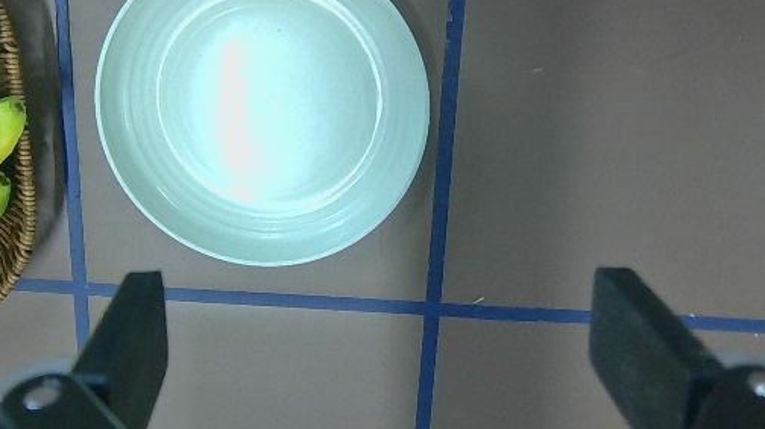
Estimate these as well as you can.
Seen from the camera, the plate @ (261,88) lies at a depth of 0.431 m.
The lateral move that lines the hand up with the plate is 0.057 m left.
